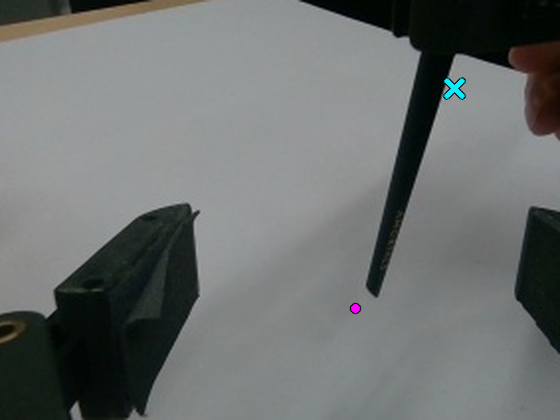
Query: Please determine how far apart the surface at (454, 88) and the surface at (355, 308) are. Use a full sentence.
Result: The direct distance between the surface at (454, 88) and the surface at (355, 308) works out to 11.2 inches.
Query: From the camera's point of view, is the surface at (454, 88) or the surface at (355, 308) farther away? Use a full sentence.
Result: Between the surface at (355, 308) and the surface at (454, 88), the one lying at greater depth is the surface at (454, 88).
